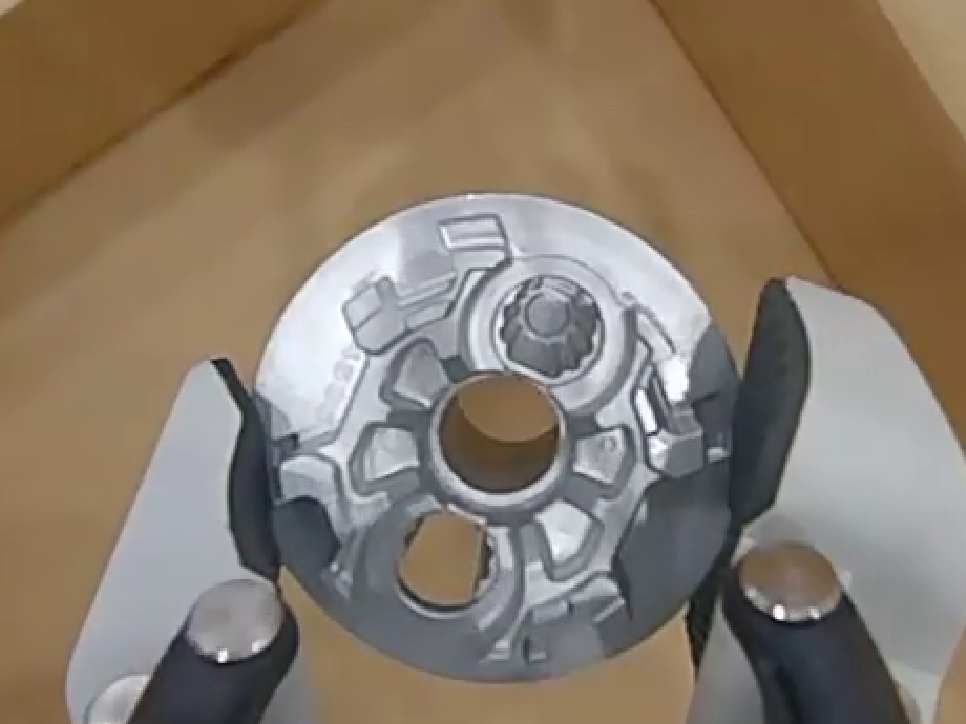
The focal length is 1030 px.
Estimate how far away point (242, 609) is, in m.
0.090
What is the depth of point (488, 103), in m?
0.202
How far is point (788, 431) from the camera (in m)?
0.100
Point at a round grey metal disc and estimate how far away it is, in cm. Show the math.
Position in the image: (372, 473)
Opposite edges: (496, 194), (496, 683)
Size in the image = 683 − 194 = 489 px
True size ≈ 5.9 cm
Depth = focal length × true size / size in the image = 1030 × 5.9 / 489 = 12.4 cm
